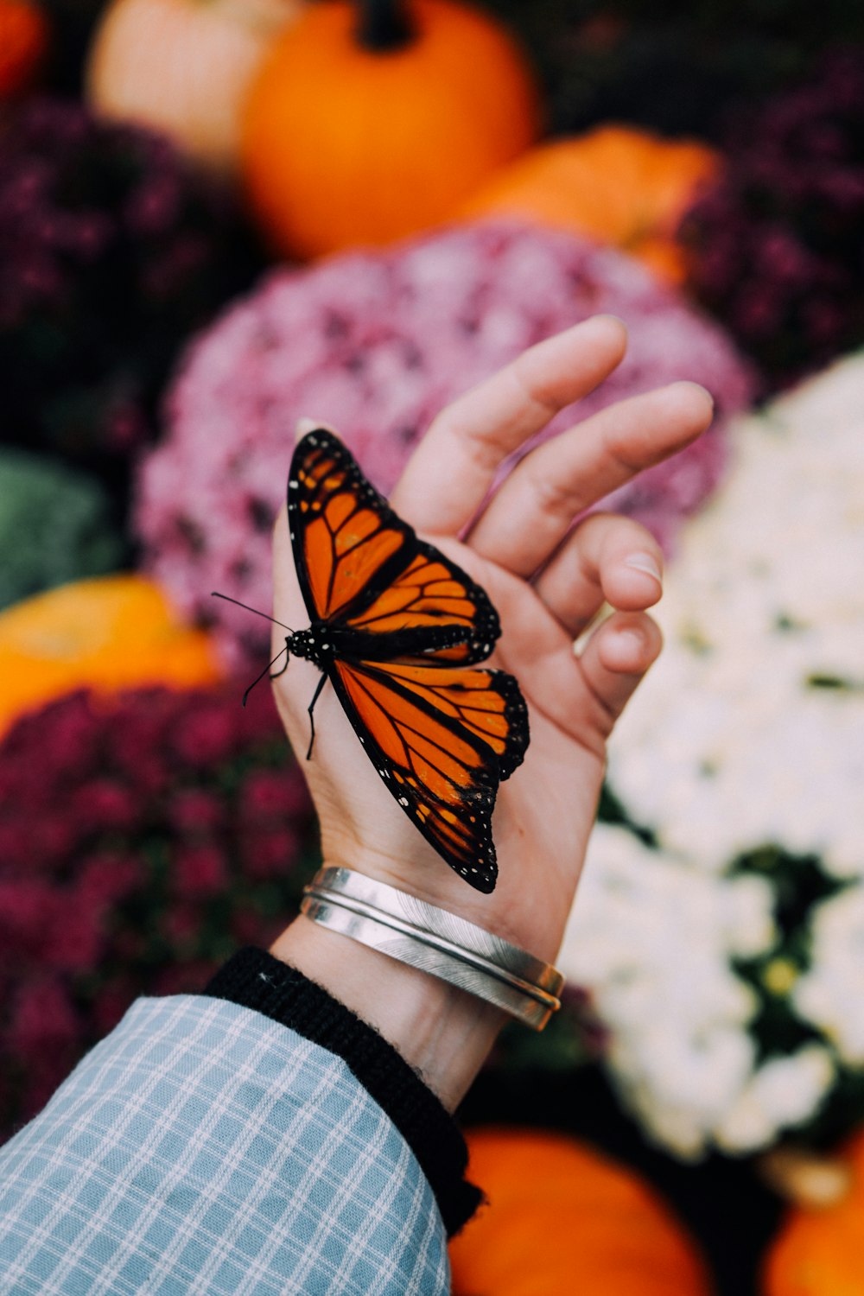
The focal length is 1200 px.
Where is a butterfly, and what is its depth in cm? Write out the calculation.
Location: (403, 653)
Edges: (306, 435), (492, 886)
Apparent span = √((492 - 306)² + (886 - 435)²) = 488 px
Real span ≈ 10.3 cm
Distance from the camera = focal length · real span / apparent span = 1200 · 10.3 / 488 = 25.3 cm
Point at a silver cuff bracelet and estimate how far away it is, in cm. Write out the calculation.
Location: (435, 943)
Edges: (308, 884), (560, 1003)
Apparent span = √((560 - 308)² + (1003 - 884)²) = 279 px
Real span ≈ 5.9 cm
Distance from the camera = focal length · real span / apparent span = 1200 · 5.9 / 279 = 25.4 cm
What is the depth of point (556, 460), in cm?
30.3
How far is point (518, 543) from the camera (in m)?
0.32
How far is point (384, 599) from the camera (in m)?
0.26
